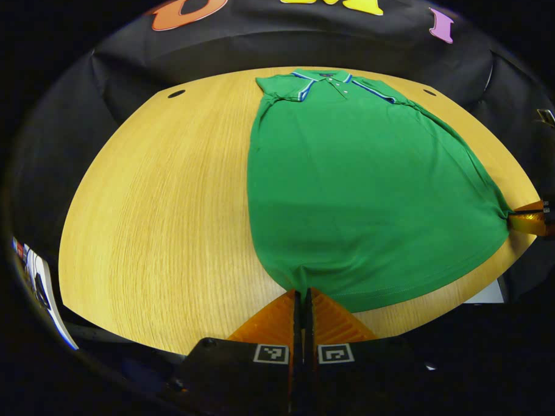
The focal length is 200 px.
- Looking at this photo, what's the depth of the spot at (181,162)? Use a full sentence.
- Relative to the camera, the spot at (181,162) sits at a depth of 9 inches.
- quick q: the green polo shirt seen at (356,187) farther from cam than the spot at (409,123)? Yes or no?
- no
- Find the distance between the wooden table seen at (161,223) and the camera. Use a full sentence.
- The wooden table seen at (161,223) lies at roughly 7 inches from the camera.
- What depth does the camera see the spot at (426,86) at? Use a full sentence.
- From the lens, the spot at (426,86) is about 18 inches away.
- How far does the camera sit from the spot at (173,137)? Use a full sentence.
- From the viewpoint of this photo, the spot at (173,137) is 11 inches away.
- Is the spot at (180,119) less than 7.5 inches from the camera? Yes or no?
- no
- At what distance from the camera does the spot at (275,318) appear? Use a full sentence.
- The spot at (275,318) appears at a camera distance of 4 inches.
